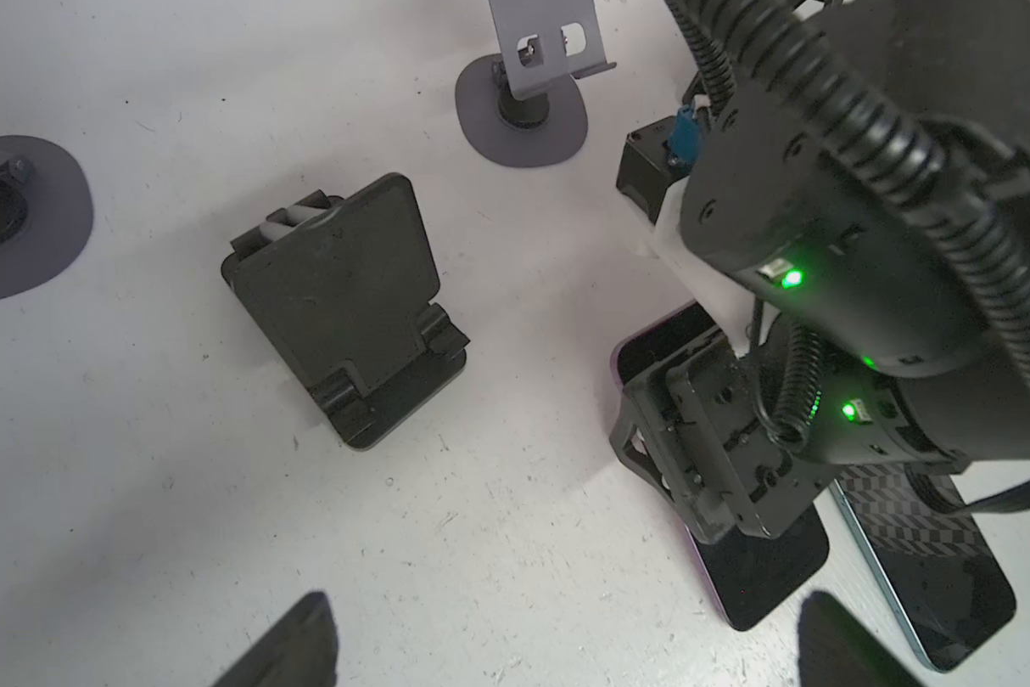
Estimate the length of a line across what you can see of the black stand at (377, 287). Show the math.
Actual size ≈ 7.0 cm
Edges: (281, 358), (430, 250)
Apparent size = sqrt((430 - 281)^2 + (358 - 250)^2) = 184 px
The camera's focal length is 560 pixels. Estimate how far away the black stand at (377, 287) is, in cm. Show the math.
Distance from the camera = focal length * actual size / apparent size = 560 * 7.0 / 184 = 21.3 cm
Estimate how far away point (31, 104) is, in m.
0.297
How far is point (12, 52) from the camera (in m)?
0.305
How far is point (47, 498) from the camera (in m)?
0.241
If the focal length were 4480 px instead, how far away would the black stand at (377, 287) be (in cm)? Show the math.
Distance from the camera = focal length * actual size / apparent size = 4480 * 7.0 / 184 = 170.4 cm
